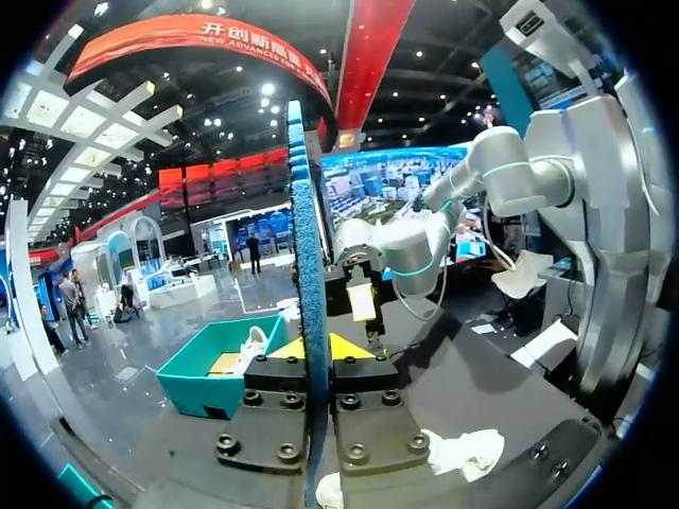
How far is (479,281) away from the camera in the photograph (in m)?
2.785

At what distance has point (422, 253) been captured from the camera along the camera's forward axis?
419mm

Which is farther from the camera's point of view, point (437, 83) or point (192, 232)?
point (192, 232)

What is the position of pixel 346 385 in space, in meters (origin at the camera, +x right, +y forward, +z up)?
(0.005, 0.070, -0.047)

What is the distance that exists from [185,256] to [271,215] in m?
3.125

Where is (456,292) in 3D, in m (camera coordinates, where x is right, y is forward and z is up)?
(1.674, 2.663, -0.514)

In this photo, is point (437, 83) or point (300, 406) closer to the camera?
point (300, 406)

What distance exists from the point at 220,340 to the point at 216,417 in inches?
15.08

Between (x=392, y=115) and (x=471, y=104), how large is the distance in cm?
264.3

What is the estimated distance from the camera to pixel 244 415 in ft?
0.183

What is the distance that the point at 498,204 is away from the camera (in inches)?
13.58

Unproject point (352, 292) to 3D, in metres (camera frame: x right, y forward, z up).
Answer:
(0.021, 0.225, -0.039)

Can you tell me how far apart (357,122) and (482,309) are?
556.0 centimetres

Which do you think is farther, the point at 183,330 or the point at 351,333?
the point at 183,330

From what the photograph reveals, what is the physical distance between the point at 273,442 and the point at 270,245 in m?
6.701

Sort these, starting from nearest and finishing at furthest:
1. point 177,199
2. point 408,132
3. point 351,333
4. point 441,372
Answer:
point 441,372
point 351,333
point 177,199
point 408,132

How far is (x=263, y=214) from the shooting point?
21.178 feet

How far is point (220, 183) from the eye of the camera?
6204mm

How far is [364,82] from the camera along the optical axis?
3842 millimetres

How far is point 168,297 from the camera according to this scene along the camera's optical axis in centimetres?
419.0

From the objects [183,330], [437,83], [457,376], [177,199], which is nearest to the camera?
[457,376]

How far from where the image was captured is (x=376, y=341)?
0.942 feet

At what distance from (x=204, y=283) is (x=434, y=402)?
18.534 feet
